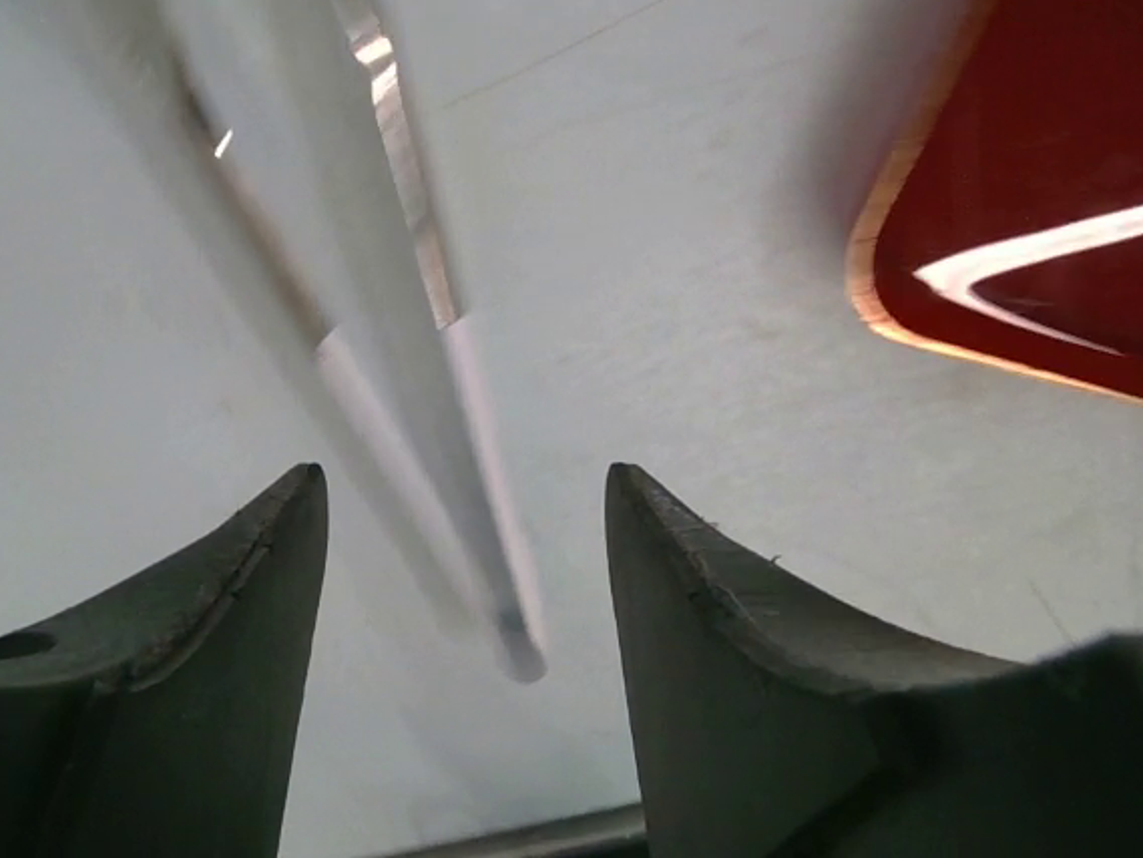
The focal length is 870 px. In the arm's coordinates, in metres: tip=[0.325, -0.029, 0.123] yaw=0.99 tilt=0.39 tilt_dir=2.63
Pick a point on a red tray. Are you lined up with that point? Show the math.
Red tray: pixel (1091, 234)
Where the gripper would land: (482, 248)
Error right in the image ~ 0.175 m
Error up in the image ~ 0.006 m
Image right, in the arm's axes = (cos(yaw), sin(yaw)) = (cos(0.99), sin(0.99)) = (0.549, 0.836)
Image up, in the arm's axes = (-sin(yaw), cos(yaw)) = (-0.836, 0.549)
Move = error right * image right + error up * image up = 0.175 * (0.549, 0.836) + 0.006 * (-0.836, 0.549) = (0.091, 0.150) m
Target = tip + move = (0.325, -0.029) + (0.091, 0.150) = (0.416, 0.121) m
Length of the move = sqrt(0.091**2 + 0.150**2) = 0.175 m
Lined up (within 0.02 m)? 0.175 >= 0.02, so no
